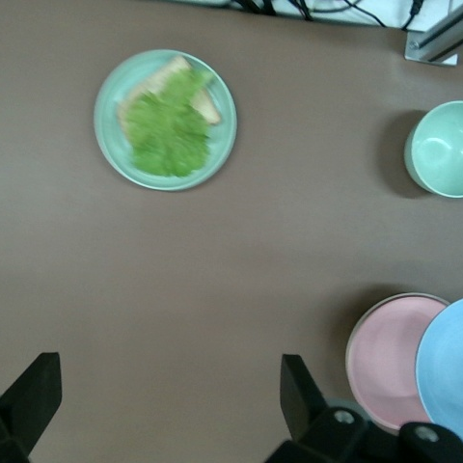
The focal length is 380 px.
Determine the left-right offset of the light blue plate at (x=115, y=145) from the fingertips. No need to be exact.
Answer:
Left by 4 inches
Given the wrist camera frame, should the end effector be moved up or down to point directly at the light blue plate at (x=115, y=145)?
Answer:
Up
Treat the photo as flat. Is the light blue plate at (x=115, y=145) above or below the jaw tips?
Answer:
Above
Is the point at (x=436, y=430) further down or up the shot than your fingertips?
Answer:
Down
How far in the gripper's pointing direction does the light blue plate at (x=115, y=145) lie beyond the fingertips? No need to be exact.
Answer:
Roughly 15 inches
